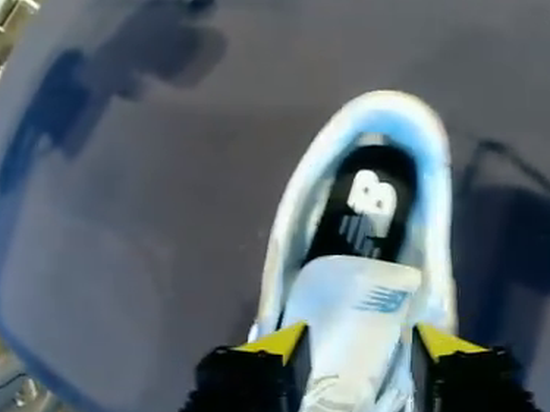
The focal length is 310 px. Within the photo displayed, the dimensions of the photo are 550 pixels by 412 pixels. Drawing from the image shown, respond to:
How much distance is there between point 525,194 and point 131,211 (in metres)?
0.358

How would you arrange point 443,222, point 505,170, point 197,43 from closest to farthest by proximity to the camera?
point 443,222, point 505,170, point 197,43

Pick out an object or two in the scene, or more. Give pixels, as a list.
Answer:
- black insole [367,200]

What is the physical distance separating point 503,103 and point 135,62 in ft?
1.251

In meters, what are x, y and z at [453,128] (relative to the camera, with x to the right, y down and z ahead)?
(0.147, -0.068, 0.223)

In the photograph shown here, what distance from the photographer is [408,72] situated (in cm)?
23.6

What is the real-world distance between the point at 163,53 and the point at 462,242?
1.121ft

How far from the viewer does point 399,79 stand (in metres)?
0.237

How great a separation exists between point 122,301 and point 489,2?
496 millimetres

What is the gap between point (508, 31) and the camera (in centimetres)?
22.2

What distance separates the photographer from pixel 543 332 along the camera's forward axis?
18.4 cm

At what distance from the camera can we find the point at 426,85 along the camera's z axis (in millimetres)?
232

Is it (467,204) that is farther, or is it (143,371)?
(143,371)

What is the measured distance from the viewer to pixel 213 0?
28.6cm

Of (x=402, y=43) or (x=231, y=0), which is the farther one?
(x=231, y=0)

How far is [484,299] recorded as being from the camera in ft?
0.663

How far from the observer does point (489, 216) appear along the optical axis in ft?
0.686

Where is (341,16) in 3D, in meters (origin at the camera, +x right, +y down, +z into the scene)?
(0.052, -0.184, 0.255)
